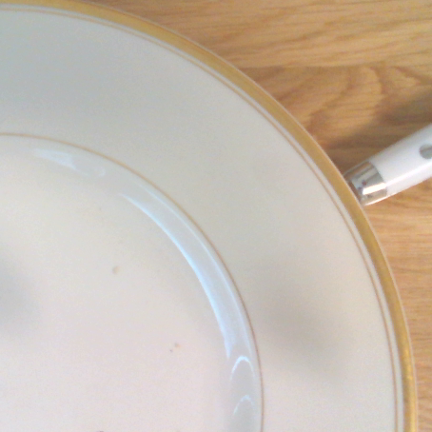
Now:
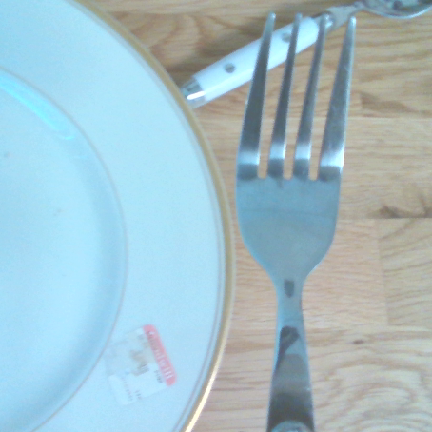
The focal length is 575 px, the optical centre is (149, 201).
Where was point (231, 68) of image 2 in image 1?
[429, 149]
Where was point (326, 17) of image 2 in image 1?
out of view
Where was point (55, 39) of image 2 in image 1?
[185, 121]
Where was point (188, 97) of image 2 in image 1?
[363, 192]
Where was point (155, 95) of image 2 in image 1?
[318, 198]
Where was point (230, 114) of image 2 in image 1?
[420, 207]
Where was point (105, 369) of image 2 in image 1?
out of view
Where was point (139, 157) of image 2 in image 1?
[290, 281]
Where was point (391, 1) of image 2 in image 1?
out of view
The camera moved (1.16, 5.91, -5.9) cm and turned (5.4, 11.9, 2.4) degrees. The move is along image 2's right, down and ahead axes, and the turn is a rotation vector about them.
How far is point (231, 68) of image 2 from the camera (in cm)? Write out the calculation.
Same point in image 1: (429, 149)
Lens distortion: small
With the camera's turn undone = (429, 149) rotated by (-5.4, -11.9, -2.4) degrees = (291, 197)
Shift in y = 197 − 68 = 129 px
Pixels from centre = 197 − 201 = -4 px
Depth = (focal length × move down − pixels from centre × move ahead) / shift = (575 × 5.91 − (-4) × (-5.9)) / 129 = (3398.25 − 23.6) / 129 = 3374.65 / 129 = 26.2 cm
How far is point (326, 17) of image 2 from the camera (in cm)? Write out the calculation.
Same point in image 1: out of view, so can't triangulate
Depth by eye ≈ 27.0 cm
